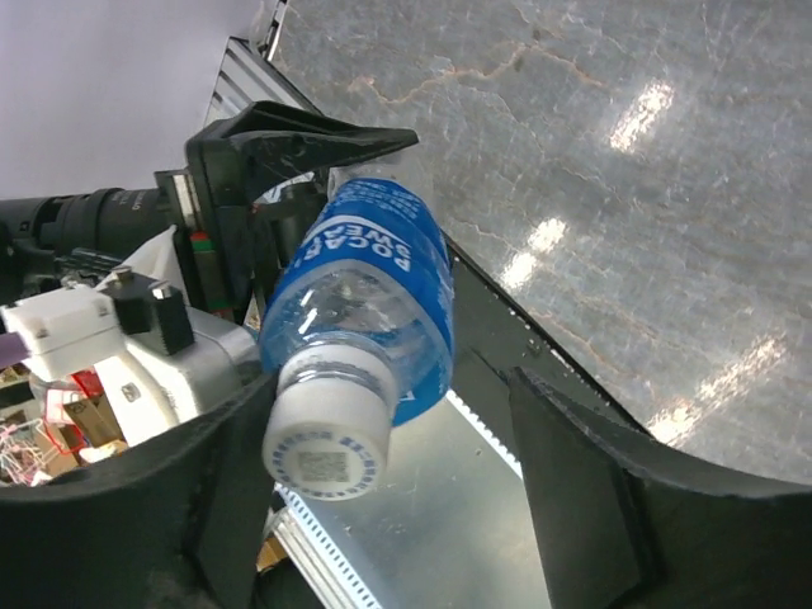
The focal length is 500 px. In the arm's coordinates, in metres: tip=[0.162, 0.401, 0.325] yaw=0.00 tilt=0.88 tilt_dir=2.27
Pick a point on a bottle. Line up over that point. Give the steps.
Bottle: pixel (357, 330)
Spot straight below the gripper: (641, 257)
Gap right in the picture ≈ 0.001 m
Gap up in the picture ≈ 0.018 m, after correcting for the viewing angle (in raw pixels, the point is below the landing spot)
Picture right, in the arm's axes = (cos(yaw), sin(yaw)) = (cos(0.00), sin(0.00)) = (1.000, 0.000)
Picture up, in the arm's axes = (-sin(yaw), cos(yaw)) = (0.000, 1.000)
Move = gap right × picture right + gap up × picture up = 0.001 × (1.000, 0.000) + 0.018 × (0.000, 1.000) = (0.001, 0.018) m
Target = tip + move = (0.162, 0.401) + (0.001, 0.018) = (0.163, 0.419) m
Distance to move = √(0.001² + 0.018²) = 0.018 m
Lined up to begin with (within 0.02 m)? 0.018 < 0.02, so yes
